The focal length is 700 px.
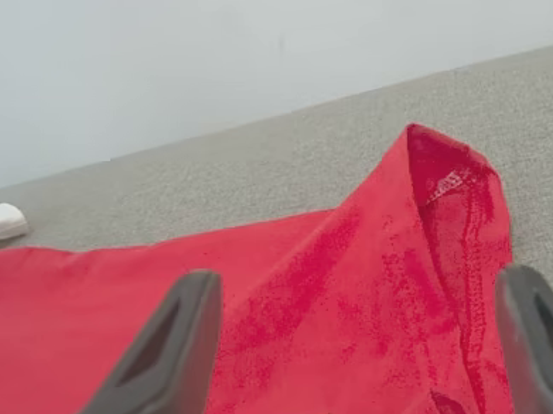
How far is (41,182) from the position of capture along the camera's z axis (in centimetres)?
48.8

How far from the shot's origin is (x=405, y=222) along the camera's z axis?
237mm

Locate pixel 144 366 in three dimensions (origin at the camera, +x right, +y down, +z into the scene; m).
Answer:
(-0.017, 0.021, 0.092)

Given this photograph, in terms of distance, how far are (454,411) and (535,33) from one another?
49.9 centimetres

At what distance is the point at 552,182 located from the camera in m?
0.279

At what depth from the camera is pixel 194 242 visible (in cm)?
32.0

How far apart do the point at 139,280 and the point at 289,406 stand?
12.0cm

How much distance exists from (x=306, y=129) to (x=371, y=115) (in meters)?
0.040

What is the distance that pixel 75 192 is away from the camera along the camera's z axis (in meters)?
0.450

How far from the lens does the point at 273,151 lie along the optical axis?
0.407 metres

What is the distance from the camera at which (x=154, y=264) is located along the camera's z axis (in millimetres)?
319

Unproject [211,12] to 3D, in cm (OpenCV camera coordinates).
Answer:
(-5.4, -16.6, 62.6)

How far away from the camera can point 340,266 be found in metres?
0.253

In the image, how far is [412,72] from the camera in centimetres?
62.5

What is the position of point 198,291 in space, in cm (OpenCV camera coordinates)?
(-1.1, 1.2, 10.5)
